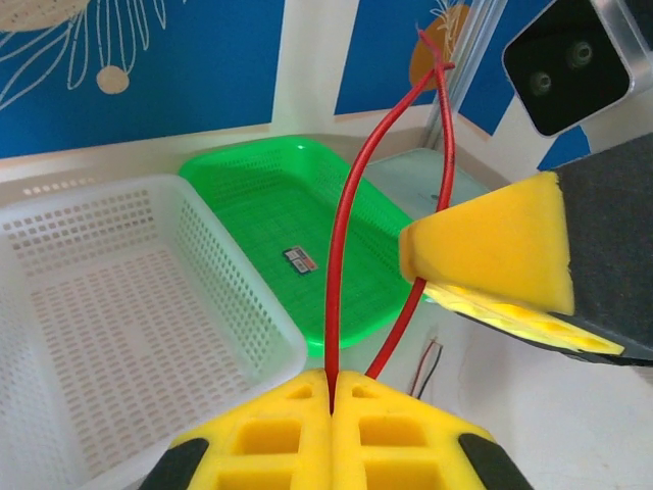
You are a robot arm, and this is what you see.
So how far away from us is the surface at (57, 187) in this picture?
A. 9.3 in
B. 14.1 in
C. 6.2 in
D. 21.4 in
D
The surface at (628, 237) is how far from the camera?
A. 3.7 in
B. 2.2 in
A
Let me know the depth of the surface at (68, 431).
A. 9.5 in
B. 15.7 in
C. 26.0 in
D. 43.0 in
B
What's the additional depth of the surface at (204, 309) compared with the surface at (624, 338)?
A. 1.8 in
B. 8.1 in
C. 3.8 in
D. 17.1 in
D
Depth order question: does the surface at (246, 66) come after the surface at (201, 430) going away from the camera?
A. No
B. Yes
B
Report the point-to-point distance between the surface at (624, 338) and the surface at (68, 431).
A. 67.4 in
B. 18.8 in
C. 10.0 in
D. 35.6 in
B
